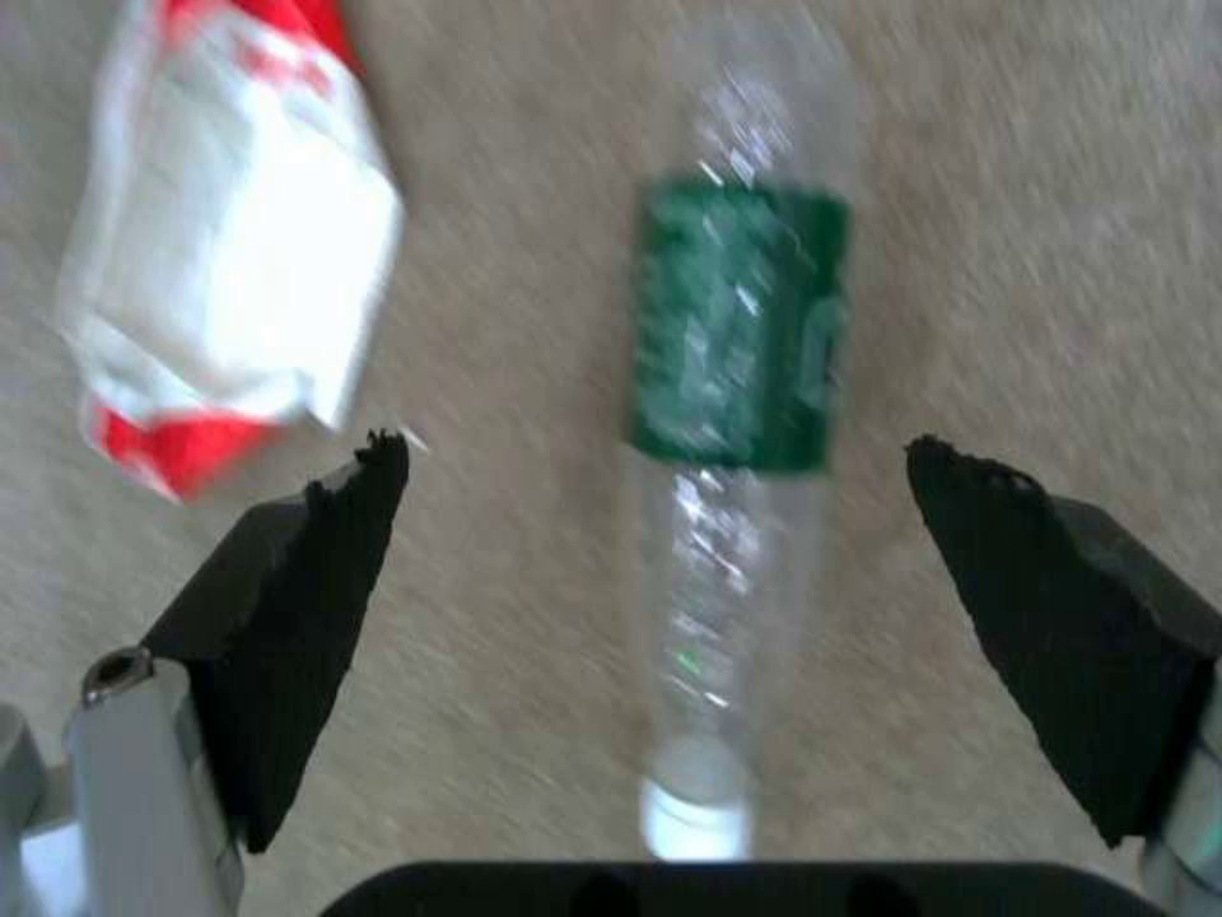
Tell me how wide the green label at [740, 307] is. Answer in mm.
53 mm
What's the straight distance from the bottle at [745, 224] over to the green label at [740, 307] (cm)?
1.5 cm
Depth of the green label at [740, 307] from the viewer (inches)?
5.9 in
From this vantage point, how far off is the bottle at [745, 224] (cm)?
15.0 cm
